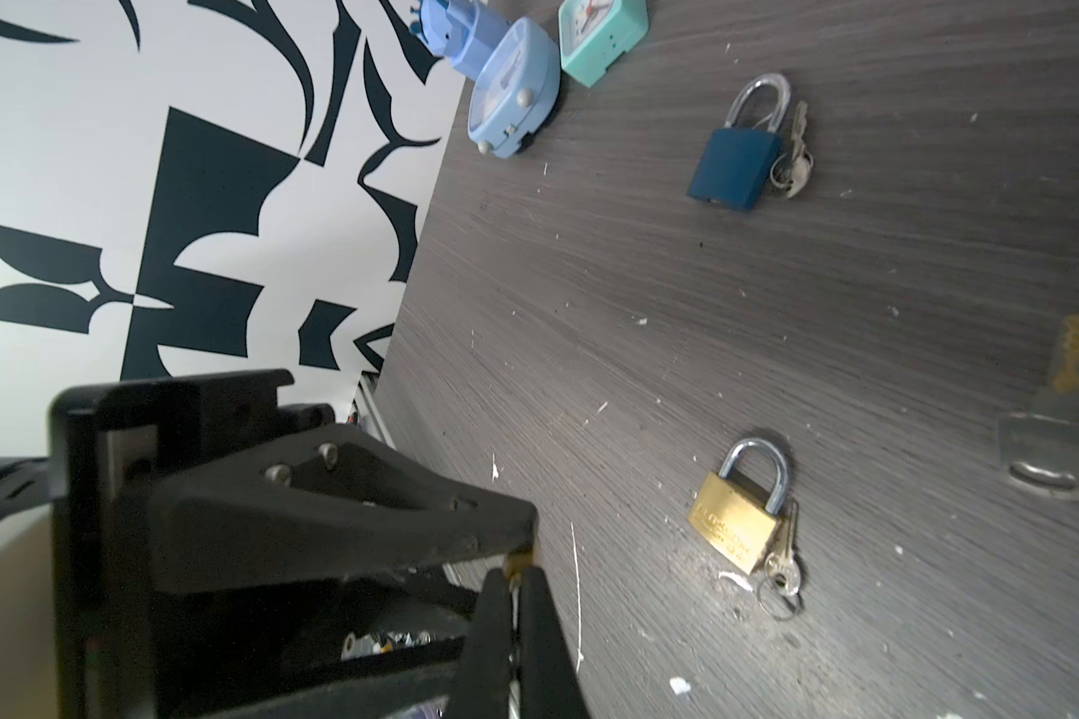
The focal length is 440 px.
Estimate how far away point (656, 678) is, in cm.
22.6
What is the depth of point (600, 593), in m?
0.264
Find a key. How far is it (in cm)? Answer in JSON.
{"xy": [781, 562], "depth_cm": 18.9}
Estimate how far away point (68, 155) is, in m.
0.461
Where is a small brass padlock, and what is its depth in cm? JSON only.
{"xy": [729, 518], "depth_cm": 20.1}
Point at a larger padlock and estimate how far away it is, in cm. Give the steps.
Pixel: (742, 150)
Opposite edges: (721, 128), (778, 156)
Size in pixels = √((778 - 721)² + (156 - 128)²) = 64 px
Real size ≈ 3.3 cm
Distance from the camera = focal length · real size / size in pixels = 440 · 3.3 / 64 = 22.7 cm
